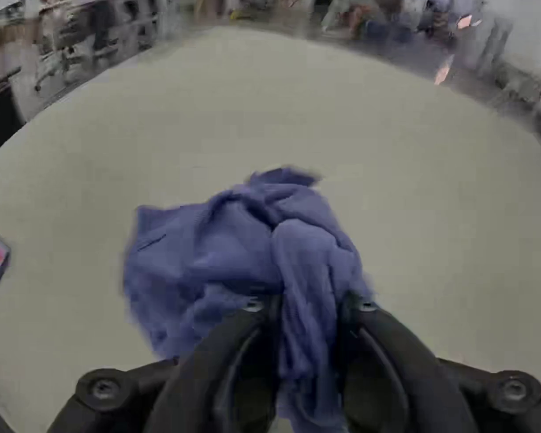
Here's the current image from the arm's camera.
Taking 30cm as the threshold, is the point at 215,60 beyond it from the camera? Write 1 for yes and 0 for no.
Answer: 1
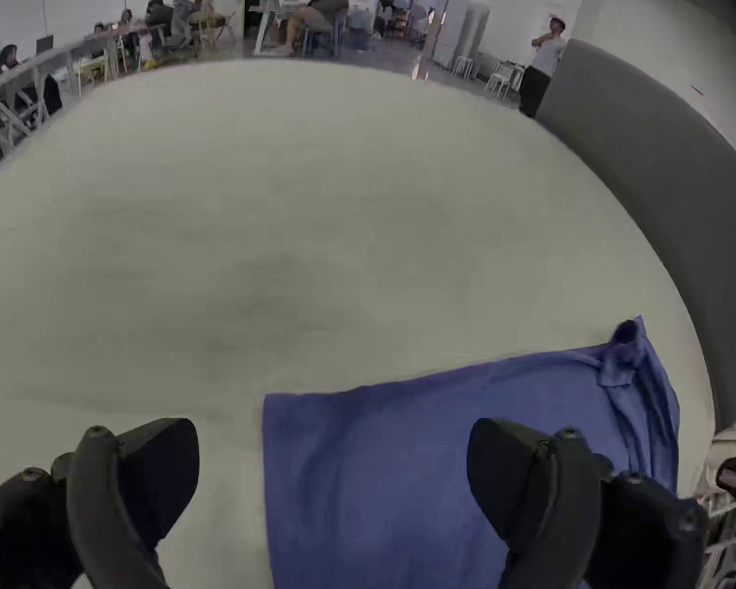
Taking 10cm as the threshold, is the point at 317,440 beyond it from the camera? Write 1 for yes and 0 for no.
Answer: 1
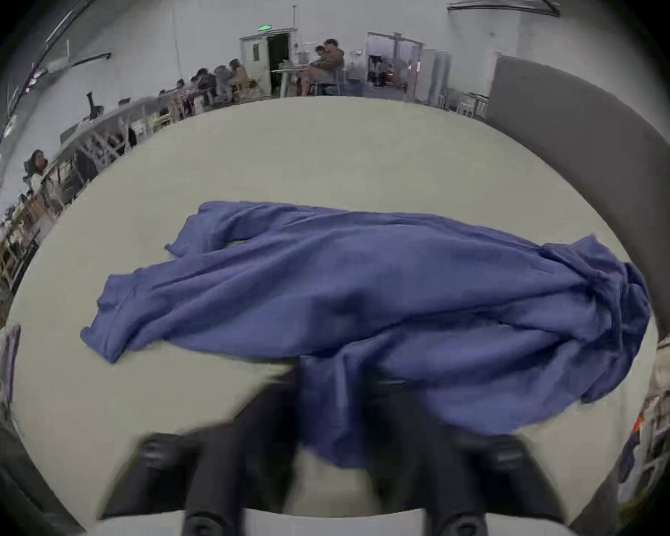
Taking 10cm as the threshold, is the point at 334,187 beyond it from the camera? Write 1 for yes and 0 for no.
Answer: 1
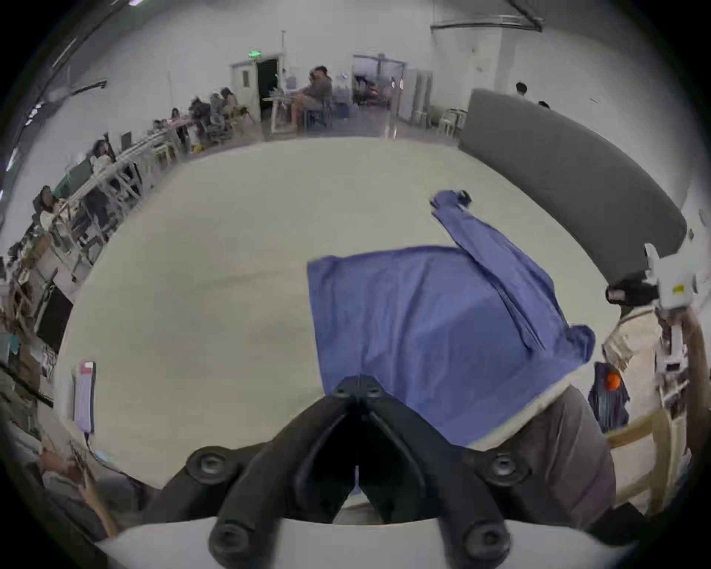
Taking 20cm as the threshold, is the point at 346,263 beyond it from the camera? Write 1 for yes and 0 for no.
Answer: 1
